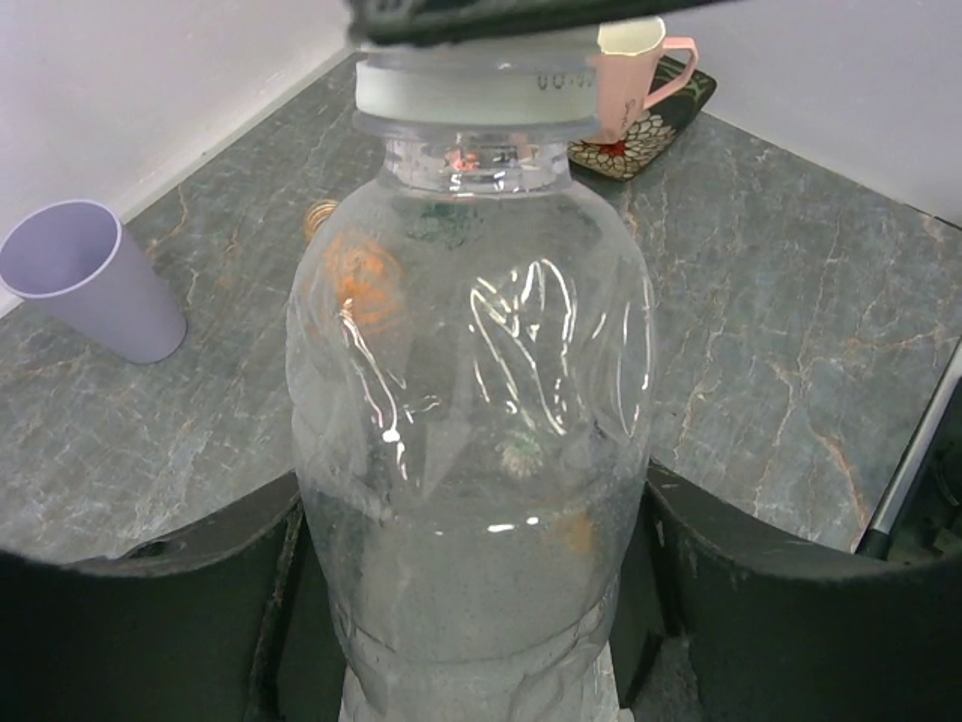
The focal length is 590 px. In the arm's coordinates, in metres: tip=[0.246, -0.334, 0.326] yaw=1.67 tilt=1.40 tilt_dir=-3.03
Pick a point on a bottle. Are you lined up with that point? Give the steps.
Bottle: at (472, 334)
Where the gripper would land if it went straight down: (483, 436)
Offset right in the image ≈ 0.003 m
Offset up in the image ≈ -0.021 m, after correcting for the viewing angle (in raw pixels, the point is above the landing spot)
Image right, in the arm's axes = (cos(yaw), sin(yaw)) = (cos(1.67), sin(1.67)) = (-0.099, 0.995)
Image up, in the arm's axes = (-sin(yaw), cos(yaw)) = (-0.995, -0.099)
Move = offset right × image right + offset up × image up = 0.003 × (-0.099, 0.995) + (-0.021) × (-0.995, -0.099) = (0.021, 0.005) m
Goal = tip + move = (0.246, -0.334) + (0.021, 0.005) = (0.267, -0.329) m
Length of the move = √(0.021² + 0.005²) = 0.022 m
Lined up (within 0.02 m)? 0.022 ≥ 0.02, so no
